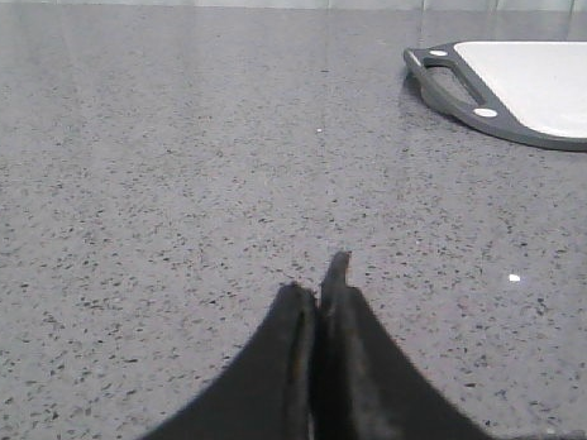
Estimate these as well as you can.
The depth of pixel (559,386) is twenty centimetres.
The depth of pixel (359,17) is sixty-nine centimetres.
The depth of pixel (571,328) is twenty-three centimetres.
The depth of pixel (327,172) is thirty-four centimetres.
